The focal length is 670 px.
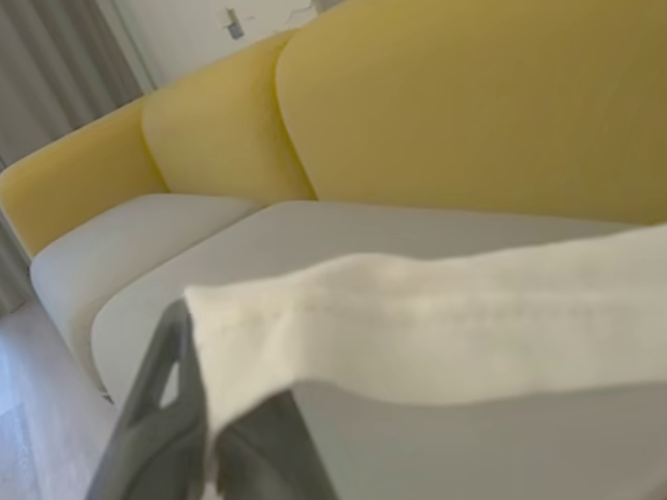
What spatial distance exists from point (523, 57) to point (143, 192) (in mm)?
1891

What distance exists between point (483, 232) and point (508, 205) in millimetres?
148

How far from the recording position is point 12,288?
311.4cm

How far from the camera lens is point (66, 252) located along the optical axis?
1917 millimetres

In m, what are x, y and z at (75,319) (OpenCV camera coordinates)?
(-0.592, 0.161, 1.466)

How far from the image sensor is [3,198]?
234.3 centimetres

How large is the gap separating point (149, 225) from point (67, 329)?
39.0cm

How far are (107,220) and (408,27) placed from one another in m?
1.419

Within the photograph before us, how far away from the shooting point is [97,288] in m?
1.461

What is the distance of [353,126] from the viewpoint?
1.262 metres

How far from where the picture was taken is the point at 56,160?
2376mm

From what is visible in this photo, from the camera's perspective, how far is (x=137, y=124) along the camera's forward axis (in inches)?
96.55

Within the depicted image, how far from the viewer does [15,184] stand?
2332 millimetres

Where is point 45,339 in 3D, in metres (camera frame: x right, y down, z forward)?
(-1.116, 0.353, 2.453)

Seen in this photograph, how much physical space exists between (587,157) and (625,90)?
0.104 meters

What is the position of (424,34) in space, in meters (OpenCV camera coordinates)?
(0.127, -0.310, 1.005)

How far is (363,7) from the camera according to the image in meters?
1.166

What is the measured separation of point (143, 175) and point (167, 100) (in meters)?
0.436
